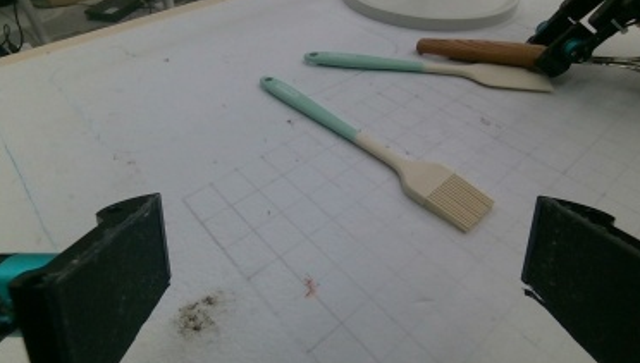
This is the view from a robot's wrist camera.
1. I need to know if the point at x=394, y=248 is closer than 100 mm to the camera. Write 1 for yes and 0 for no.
0
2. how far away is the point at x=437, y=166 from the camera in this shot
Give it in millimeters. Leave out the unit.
237
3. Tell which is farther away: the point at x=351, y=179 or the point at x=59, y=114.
point at x=59, y=114
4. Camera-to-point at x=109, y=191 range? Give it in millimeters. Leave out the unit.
228
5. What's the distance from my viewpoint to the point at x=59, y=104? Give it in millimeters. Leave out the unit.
295
